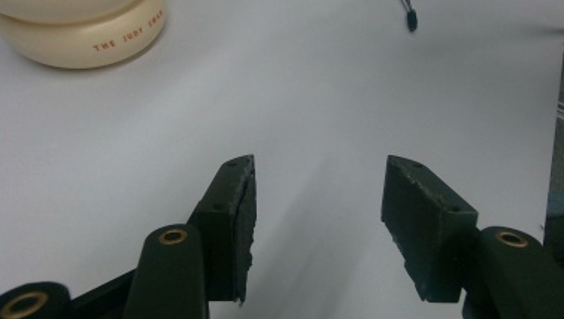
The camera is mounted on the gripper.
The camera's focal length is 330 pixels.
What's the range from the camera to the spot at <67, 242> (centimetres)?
15.6 centimetres
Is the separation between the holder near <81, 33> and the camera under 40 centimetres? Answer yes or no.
yes
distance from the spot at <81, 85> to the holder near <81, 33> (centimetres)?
3.3 centimetres
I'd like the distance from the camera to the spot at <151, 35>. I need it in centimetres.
21.9 centimetres
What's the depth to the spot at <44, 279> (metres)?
0.147 metres
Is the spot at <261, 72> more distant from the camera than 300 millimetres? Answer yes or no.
no
